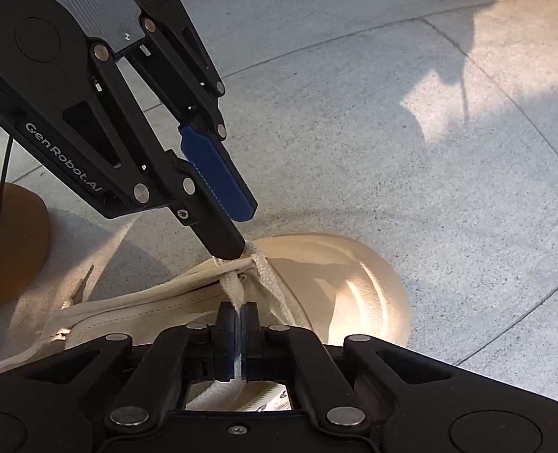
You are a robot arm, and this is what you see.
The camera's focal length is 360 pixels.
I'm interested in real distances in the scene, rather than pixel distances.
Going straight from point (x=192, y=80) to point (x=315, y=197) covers 13 centimetres.
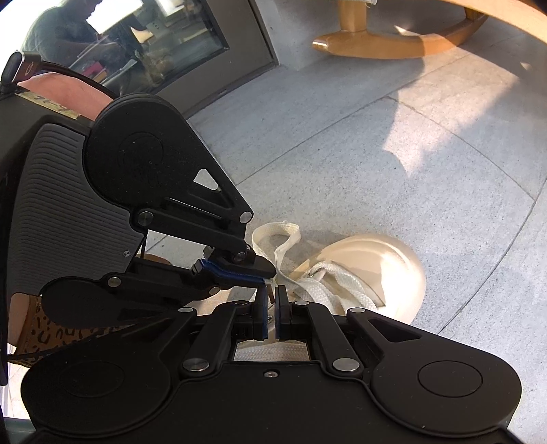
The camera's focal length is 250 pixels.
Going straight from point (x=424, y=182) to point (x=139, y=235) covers 30 centimetres.
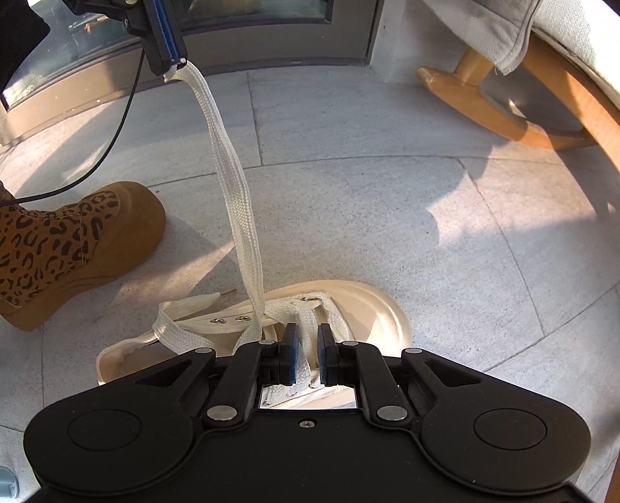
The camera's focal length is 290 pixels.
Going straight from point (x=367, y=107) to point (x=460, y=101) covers 16 centimetres.
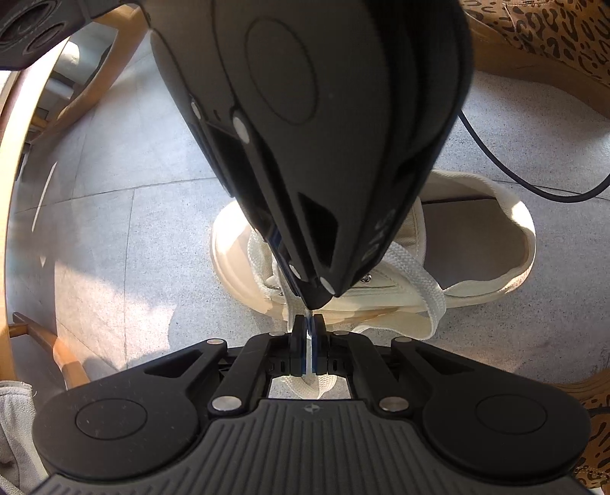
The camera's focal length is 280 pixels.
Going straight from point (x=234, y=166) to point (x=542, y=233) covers 24 centimetres.
